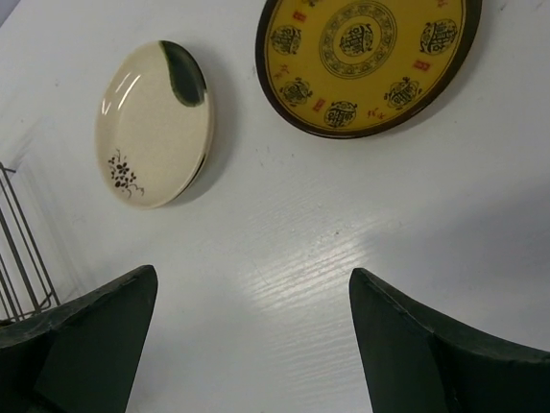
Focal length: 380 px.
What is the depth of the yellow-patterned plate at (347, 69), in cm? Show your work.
Physical size ≈ 14.3 cm
Edge pixels: (257, 69), (458, 69)
Apparent size = 458 − 257 = 201 px
Depth = focal length × physical size ÷ apparent size = 380 × 14.3 ÷ 201 = 27.0 cm
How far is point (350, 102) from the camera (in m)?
0.263
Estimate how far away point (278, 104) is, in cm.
28.2
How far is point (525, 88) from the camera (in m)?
0.219
